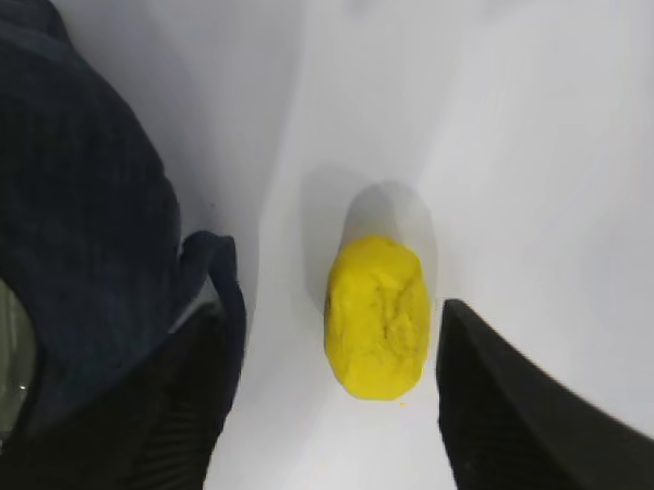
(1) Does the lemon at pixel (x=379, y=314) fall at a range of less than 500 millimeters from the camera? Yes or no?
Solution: yes
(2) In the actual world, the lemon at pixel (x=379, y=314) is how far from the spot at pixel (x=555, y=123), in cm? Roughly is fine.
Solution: 12 centimeters
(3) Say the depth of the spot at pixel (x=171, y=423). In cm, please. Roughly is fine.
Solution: 8 centimeters
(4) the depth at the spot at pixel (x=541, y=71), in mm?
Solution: 234 millimeters
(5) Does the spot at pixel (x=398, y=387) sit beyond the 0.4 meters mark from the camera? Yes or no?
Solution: no
